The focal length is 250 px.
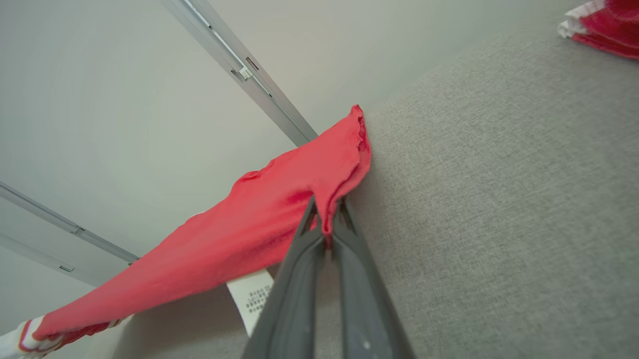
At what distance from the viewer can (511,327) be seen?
103 mm

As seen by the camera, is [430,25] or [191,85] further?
[191,85]

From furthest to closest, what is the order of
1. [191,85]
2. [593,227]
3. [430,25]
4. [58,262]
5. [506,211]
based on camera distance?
[58,262], [191,85], [430,25], [506,211], [593,227]

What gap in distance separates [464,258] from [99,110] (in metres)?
0.880

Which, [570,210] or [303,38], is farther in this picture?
[303,38]

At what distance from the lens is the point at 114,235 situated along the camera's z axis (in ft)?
3.312

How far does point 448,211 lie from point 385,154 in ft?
0.289

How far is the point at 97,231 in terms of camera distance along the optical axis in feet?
3.252

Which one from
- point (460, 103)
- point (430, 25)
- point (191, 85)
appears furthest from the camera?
point (191, 85)

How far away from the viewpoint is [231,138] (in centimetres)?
70.8

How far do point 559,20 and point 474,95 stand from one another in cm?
10.9

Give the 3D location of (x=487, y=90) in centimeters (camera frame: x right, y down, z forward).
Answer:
(14.0, -7.3, 20.3)

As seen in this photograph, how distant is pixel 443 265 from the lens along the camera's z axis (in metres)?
0.135

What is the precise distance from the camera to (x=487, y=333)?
107mm

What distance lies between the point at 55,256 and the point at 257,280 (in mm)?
1204

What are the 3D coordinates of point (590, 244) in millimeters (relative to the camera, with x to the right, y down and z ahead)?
(118, 29, 103)

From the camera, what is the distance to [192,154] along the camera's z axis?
29.36 inches

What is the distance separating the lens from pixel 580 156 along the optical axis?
127 mm

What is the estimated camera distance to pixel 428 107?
0.787 feet

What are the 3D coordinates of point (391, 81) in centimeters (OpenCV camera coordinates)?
(16.9, -23.1, 58.9)

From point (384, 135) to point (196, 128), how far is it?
60.7 centimetres

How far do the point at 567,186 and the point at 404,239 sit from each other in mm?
88
